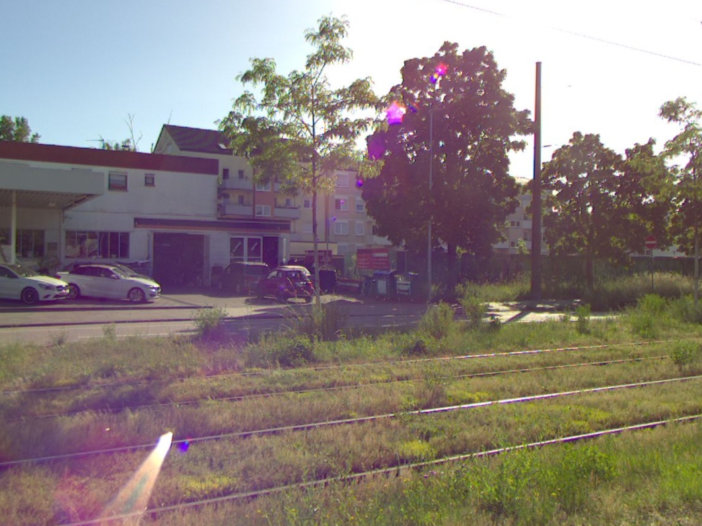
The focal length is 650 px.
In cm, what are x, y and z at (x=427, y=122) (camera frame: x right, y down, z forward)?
(366, -655, 3166)

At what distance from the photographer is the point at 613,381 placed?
853cm

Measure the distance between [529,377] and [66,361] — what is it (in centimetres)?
662

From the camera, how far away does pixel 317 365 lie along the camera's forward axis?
31.4ft

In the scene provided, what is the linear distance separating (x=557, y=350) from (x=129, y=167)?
29.9m

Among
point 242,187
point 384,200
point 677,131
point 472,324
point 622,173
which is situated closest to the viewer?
point 472,324

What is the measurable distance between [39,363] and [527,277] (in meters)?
29.2

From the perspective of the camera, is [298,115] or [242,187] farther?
[242,187]

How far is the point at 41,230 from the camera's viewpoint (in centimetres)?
3334

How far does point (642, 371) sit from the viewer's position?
31.9ft

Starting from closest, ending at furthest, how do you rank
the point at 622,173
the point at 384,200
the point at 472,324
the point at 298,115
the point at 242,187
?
the point at 298,115, the point at 472,324, the point at 384,200, the point at 622,173, the point at 242,187

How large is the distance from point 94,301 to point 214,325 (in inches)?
563

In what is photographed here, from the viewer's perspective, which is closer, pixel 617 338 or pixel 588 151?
pixel 617 338

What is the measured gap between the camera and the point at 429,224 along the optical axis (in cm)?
3491

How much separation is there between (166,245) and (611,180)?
28170 mm

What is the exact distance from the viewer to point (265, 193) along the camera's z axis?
73.0 m

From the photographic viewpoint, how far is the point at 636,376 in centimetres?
883

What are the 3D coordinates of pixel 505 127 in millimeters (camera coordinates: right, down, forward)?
(7244, -6177, 31256)

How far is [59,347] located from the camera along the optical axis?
34.1ft

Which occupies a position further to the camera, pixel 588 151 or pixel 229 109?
pixel 588 151

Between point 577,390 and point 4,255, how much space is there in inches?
1049

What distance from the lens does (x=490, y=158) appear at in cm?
3306

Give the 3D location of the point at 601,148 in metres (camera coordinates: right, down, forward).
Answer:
(14.84, -6.55, 39.70)
